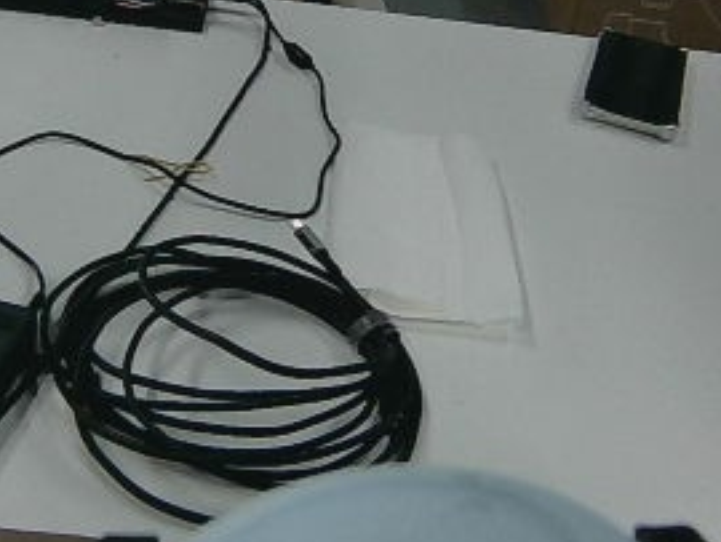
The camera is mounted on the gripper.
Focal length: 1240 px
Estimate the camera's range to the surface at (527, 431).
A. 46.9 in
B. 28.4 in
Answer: B.
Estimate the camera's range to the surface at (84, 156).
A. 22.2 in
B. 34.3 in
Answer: B.
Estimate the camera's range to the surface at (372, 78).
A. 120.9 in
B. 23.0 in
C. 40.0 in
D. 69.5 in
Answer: C.
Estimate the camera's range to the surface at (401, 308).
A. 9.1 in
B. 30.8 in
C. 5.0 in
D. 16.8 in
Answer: B.
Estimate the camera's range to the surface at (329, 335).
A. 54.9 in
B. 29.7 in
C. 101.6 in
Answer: B.
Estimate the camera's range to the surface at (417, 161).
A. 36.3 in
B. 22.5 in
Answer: A.
